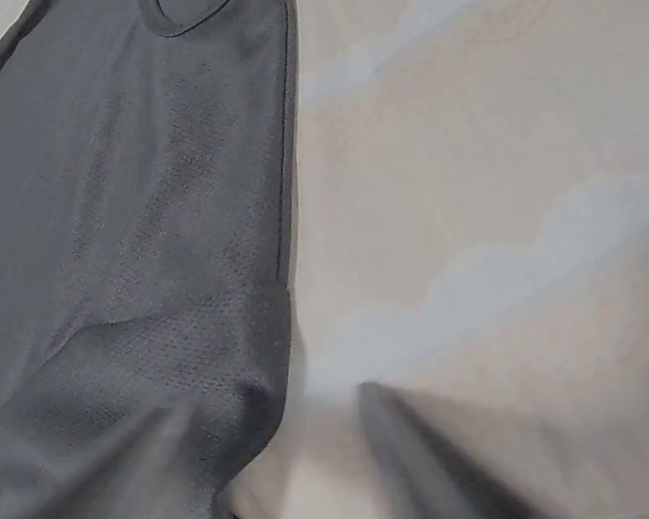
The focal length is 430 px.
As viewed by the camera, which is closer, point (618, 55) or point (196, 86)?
point (618, 55)

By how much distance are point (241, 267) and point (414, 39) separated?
0.277ft

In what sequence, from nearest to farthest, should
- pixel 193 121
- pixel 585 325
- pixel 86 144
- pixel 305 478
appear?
1. pixel 585 325
2. pixel 305 478
3. pixel 193 121
4. pixel 86 144

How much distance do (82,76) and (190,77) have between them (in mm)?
124

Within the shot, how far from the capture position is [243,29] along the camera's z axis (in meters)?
0.155

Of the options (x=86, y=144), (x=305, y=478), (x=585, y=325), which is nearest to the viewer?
(x=585, y=325)

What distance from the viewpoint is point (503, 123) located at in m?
0.100

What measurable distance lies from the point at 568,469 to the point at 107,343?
0.150 metres

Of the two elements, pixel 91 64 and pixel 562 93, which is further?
pixel 91 64

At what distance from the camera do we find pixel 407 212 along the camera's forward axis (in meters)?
0.108

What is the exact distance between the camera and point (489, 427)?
8.9 centimetres

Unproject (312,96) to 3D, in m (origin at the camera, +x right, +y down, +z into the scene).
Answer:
(-0.003, -0.052, 0.133)

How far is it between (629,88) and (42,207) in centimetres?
26.1

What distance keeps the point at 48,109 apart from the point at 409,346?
281mm

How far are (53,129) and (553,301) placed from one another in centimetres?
27.6

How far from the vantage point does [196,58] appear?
16.8 cm

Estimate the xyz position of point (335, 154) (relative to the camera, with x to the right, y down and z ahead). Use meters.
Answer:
(0.004, -0.030, 0.123)

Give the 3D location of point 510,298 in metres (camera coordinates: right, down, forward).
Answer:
(0.040, 0.009, 0.092)

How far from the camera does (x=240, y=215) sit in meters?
0.131

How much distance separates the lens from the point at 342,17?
0.445 feet

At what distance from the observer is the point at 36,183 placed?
8.87 inches

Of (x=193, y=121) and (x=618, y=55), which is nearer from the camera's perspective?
(x=618, y=55)

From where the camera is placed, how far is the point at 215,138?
14.6 cm
